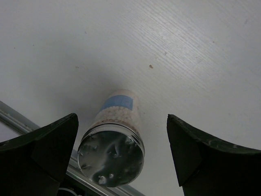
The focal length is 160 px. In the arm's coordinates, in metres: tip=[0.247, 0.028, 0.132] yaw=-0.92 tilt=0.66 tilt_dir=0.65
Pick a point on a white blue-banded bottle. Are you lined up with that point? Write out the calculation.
White blue-banded bottle: at (116, 137)
Spot straight below the gripper: (121, 117)
Gap right in the picture ≈ -0.003 m
Gap up in the picture ≈ -0.008 m
Picture right, in the arm's axes = (cos(yaw), sin(yaw)) = (cos(-0.92), sin(-0.92)) = (0.606, -0.796)
Picture up, in the arm's axes = (-sin(yaw), cos(yaw)) = (0.796, 0.606)
Move = gap right * picture right + gap up * picture up = -0.003 * (0.606, -0.796) + (-0.008) * (0.796, 0.606) = (-0.008, -0.002) m
New position = tip + move = (0.247, 0.028) + (-0.008, -0.002) = (0.239, 0.026) m
Length of the move = sqrt((-0.008)^2 + (-0.002)^2) = 0.008 m
Lined up (within 0.02 m)? 0.008 < 0.02, so yes
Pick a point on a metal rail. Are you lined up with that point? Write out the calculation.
Metal rail: at (16, 122)
Spot straight below the gripper: (121, 117)
Gap right in the picture ≈ -0.199 m
Gap up in the picture ≈ -0.056 m
Picture right, in the arm's axes = (cos(yaw), sin(yaw)) = (cos(-0.92), sin(-0.92)) = (0.606, -0.796)
Picture up, in the arm's axes = (-sin(yaw), cos(yaw)) = (0.796, 0.606)
Move = gap right * picture right + gap up * picture up = -0.199 * (0.606, -0.796) + (-0.056) * (0.796, 0.606) = (-0.165, 0.124) m
New position = tip + move = (0.247, 0.028) + (-0.165, 0.124) = (0.082, 0.152) m
Length of the move = sqrt((-0.165)^2 + 0.124^2) = 0.206 m
Lined up (within 0.02 m)? 0.206 >= 0.02, so no
